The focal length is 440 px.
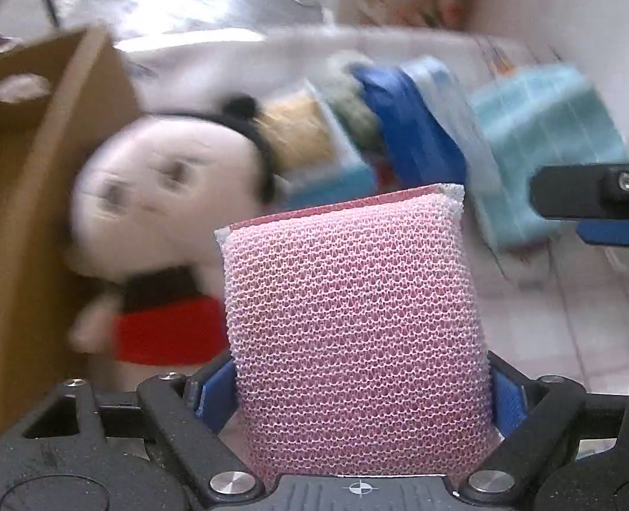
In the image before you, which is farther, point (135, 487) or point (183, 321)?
point (183, 321)

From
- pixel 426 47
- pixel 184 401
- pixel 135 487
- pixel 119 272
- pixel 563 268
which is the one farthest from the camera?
pixel 426 47

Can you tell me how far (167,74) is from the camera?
17.24 inches

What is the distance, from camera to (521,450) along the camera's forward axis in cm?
6.2

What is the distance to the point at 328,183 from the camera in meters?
0.34

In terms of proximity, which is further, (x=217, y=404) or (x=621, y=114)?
(x=621, y=114)

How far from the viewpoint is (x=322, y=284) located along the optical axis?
0.12 m

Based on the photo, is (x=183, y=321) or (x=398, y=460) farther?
(x=183, y=321)

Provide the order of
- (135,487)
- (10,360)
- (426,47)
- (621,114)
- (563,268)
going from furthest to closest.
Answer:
(426,47) → (621,114) → (563,268) → (10,360) → (135,487)

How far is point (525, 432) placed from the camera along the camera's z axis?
6.7cm

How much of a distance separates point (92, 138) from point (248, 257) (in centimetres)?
25.3

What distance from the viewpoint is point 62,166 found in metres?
0.27

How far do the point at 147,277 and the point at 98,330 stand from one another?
55mm

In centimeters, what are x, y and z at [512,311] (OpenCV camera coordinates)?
(15.6, 4.5, 31.9)

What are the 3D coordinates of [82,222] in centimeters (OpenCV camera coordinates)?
(-15.7, -2.2, 26.6)

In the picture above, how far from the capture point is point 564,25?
0.44m

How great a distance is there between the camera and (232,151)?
0.874 ft

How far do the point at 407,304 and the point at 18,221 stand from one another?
24.9 cm

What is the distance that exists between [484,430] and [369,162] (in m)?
0.30

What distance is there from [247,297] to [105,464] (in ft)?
0.24

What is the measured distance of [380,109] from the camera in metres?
0.35

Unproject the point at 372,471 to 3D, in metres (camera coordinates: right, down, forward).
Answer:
(0.014, 0.055, 0.102)

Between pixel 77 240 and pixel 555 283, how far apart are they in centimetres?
37.2
